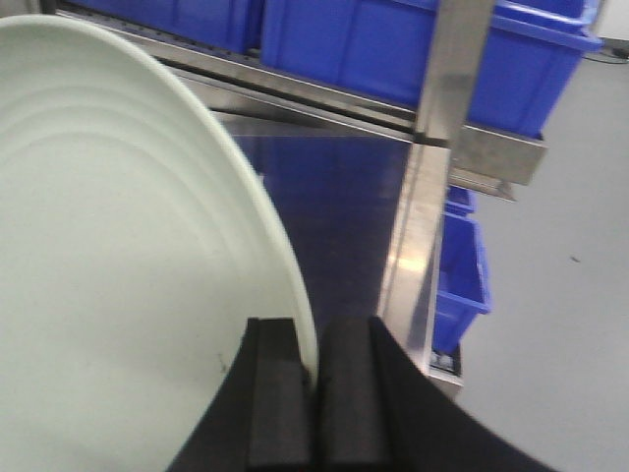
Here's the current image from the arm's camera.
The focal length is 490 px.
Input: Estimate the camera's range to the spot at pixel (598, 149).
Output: 2.572 m.
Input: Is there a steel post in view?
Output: Yes.
